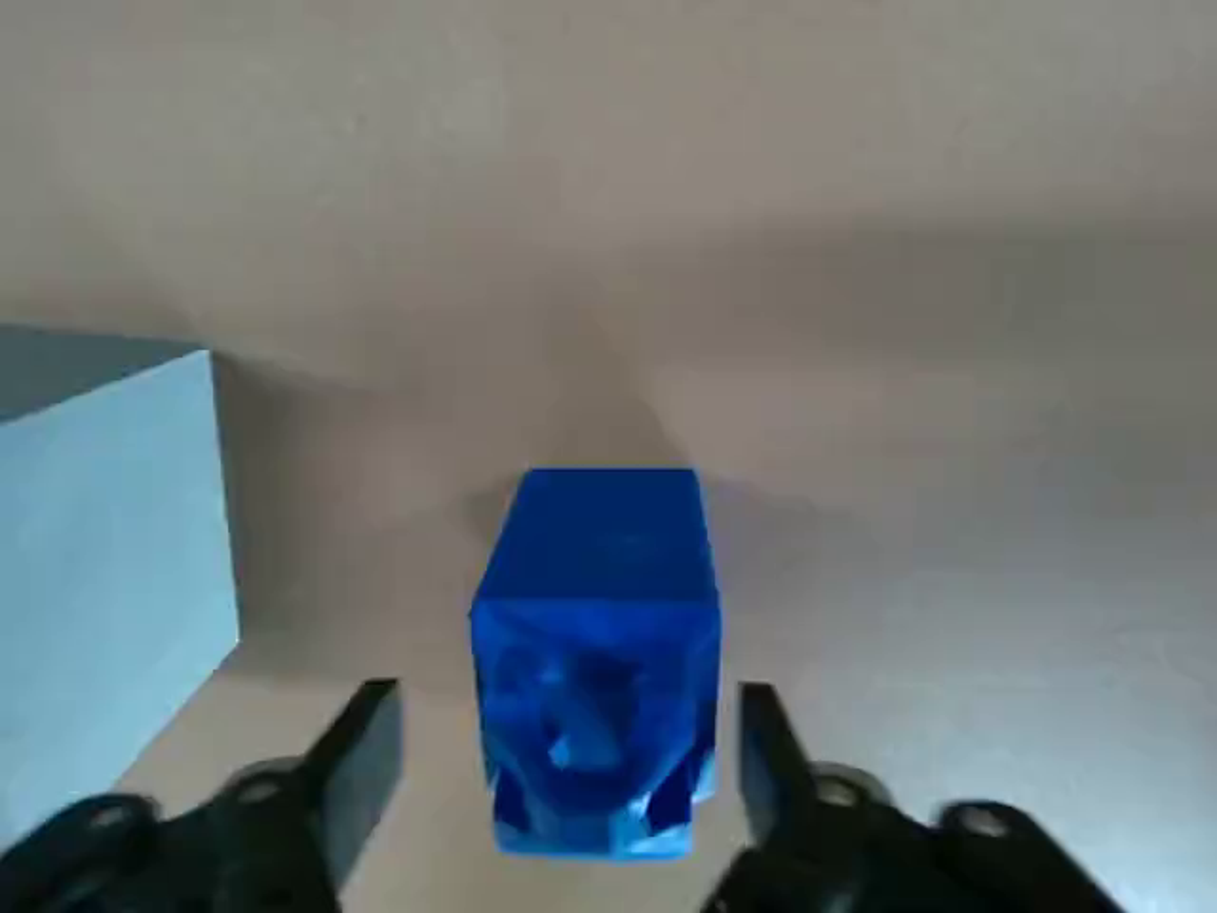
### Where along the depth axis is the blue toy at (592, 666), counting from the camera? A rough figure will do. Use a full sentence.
Relative to the camera, the blue toy at (592, 666) sits at a depth of 5 in.

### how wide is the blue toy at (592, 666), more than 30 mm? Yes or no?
Yes

